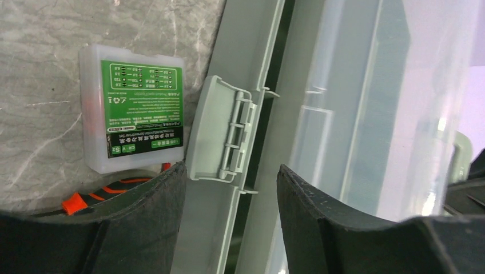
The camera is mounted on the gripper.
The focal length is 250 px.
Check whether the grey-green latch near <223, 134> sits less than 20 cm away from the jaw tips. (yes/no) -> yes
